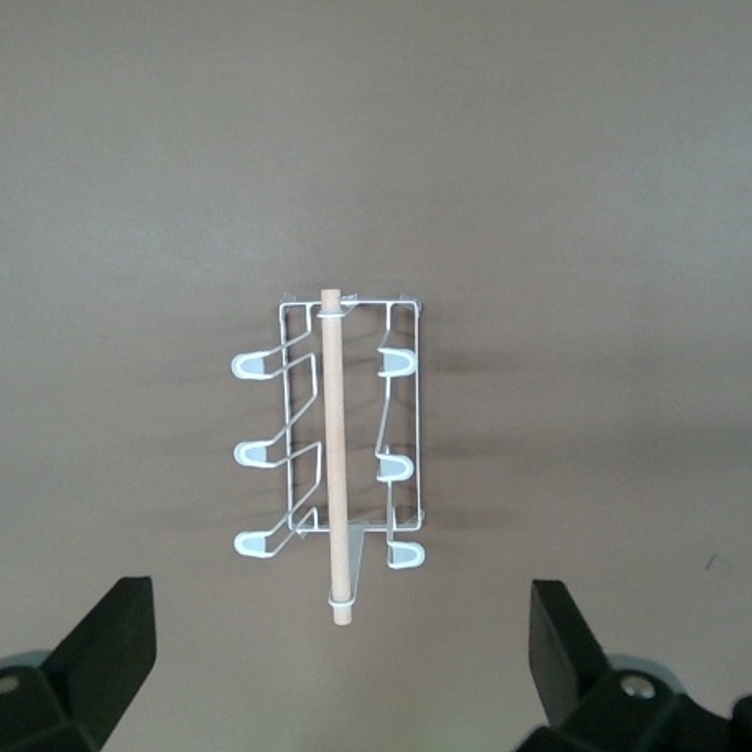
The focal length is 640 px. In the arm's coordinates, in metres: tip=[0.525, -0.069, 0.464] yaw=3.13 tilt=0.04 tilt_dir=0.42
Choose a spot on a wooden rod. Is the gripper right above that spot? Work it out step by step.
Wooden rod: at (331, 295)
Where the gripper would land: (388, 391)
Gap right in the picture: about -0.032 m
Gap up in the picture: about 0.090 m
Picture right, in the arm's axes = (cos(yaw), sin(yaw)) = (cos(3.13), sin(3.13)) = (-1.000, 0.012)
Picture up, in the arm's axes = (-sin(yaw), cos(yaw)) = (-0.012, -1.000)
Move = gap right * picture right + gap up * picture up = -0.032 * (-1.000, 0.012) + 0.090 * (-0.012, -1.000) = (0.031, -0.090) m
Target = tip + move = (0.525, -0.069) + (0.031, -0.090) = (0.556, -0.159) m
Distance to move = sqrt(0.031^2 + (-0.090)^2) = 0.095 m
Lined up (within 0.02 m)? 0.095 >= 0.02, so no
